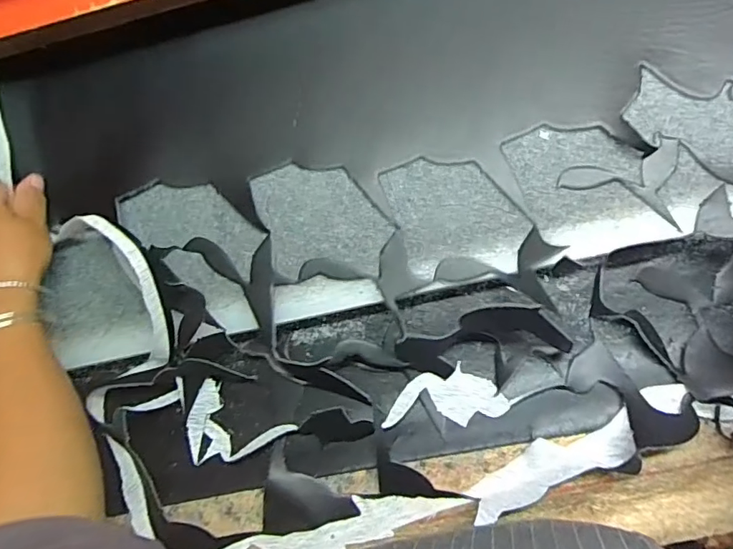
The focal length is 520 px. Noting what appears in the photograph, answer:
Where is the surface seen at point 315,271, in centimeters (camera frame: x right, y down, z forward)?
(-4.4, -0.3, 45.4)

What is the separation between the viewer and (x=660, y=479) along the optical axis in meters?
0.412

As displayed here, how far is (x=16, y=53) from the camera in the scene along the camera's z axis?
0.464 metres

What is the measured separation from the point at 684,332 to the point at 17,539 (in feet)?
1.684

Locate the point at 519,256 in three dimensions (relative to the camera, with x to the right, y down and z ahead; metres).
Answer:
(0.129, -0.015, 0.428)

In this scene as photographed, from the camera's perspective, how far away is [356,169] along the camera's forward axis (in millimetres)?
458

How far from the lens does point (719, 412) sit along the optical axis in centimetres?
40.9

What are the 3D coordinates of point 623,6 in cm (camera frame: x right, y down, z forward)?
(22.5, -23.4, 43.7)

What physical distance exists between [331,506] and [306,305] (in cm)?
17.3

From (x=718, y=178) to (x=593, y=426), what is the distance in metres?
0.233

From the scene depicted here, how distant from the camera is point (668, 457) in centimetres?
41.9

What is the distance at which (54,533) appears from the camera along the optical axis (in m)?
0.335

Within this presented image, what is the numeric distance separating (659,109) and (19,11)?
0.530 meters

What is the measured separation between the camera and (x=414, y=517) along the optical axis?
0.438 metres

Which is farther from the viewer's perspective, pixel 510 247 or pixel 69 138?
pixel 69 138

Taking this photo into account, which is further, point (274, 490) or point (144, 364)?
point (144, 364)

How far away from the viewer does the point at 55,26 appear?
0.444m

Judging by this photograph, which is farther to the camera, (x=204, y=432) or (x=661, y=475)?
(x=204, y=432)

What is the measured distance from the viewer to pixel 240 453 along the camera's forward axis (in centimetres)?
46.0

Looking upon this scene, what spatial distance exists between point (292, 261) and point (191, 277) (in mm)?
91

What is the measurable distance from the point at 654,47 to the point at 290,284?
0.374 m
